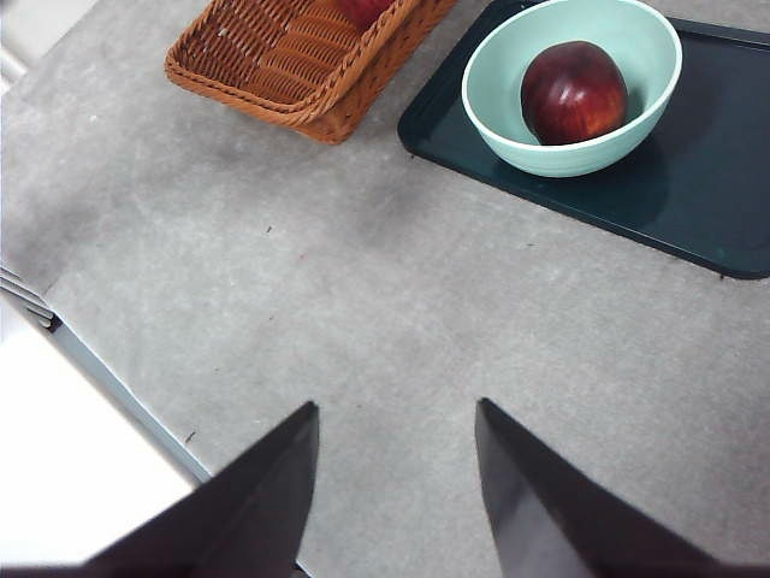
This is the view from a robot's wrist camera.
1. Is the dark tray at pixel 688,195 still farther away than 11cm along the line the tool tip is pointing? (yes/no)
Yes.
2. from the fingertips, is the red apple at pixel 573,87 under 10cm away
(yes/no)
No.
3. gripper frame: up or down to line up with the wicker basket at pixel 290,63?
up
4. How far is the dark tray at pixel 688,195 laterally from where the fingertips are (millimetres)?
right 168
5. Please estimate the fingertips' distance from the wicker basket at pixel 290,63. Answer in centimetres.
44.2
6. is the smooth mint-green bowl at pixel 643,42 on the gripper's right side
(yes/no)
Yes.
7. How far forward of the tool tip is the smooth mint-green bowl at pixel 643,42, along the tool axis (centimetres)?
24.4
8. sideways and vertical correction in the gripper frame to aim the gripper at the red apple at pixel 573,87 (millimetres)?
right 98 and up 66
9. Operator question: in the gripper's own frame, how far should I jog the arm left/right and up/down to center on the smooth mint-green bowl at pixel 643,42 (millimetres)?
right 145 and up 90
